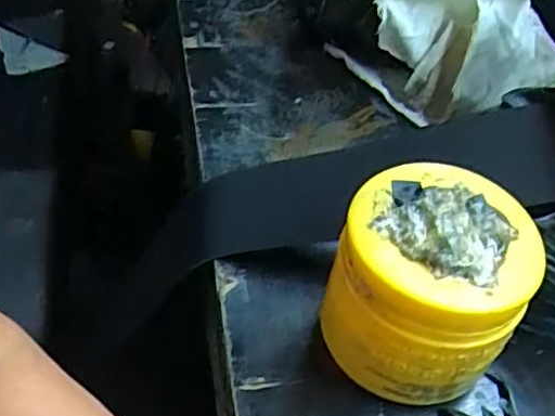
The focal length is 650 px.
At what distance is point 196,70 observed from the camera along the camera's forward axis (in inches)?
21.06

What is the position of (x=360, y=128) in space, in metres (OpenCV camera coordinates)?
(0.063, -0.060, 0.495)

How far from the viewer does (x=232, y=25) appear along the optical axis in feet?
1.821

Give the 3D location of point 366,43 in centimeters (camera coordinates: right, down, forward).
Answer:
(6.8, -12.5, 49.9)

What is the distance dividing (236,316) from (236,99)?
19.8cm

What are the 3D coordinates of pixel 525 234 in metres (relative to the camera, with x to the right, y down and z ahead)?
(0.117, 0.013, 0.308)

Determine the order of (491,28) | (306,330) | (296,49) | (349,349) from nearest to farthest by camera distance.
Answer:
(349,349) → (306,330) → (491,28) → (296,49)

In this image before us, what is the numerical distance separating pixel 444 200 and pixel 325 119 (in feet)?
0.649

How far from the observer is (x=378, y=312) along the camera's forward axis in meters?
0.297

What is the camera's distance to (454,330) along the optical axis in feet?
0.933

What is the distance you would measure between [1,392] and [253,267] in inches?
6.92

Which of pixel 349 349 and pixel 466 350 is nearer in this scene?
pixel 466 350

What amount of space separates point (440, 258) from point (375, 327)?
45 mm

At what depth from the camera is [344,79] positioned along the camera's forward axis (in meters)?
0.527

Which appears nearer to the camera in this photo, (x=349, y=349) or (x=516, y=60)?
(x=349, y=349)

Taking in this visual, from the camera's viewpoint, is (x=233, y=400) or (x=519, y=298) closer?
(x=519, y=298)

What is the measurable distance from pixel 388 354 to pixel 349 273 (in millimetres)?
42

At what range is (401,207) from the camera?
1.013ft

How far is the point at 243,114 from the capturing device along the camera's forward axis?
0.490m

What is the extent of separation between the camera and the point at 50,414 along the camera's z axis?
0.251 meters

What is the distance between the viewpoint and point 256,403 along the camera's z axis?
0.337 meters

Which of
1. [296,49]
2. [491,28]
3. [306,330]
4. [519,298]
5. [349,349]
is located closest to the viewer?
[519,298]
